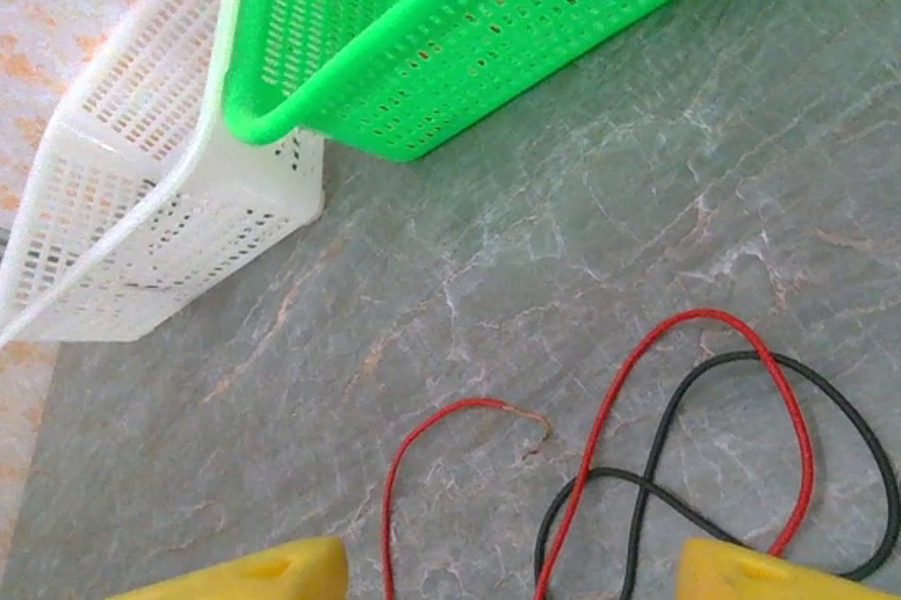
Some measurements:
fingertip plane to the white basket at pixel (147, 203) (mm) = 278
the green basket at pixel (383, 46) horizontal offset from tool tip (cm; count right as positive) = -5.4
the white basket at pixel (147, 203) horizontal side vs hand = left
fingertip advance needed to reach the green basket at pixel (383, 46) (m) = 0.219
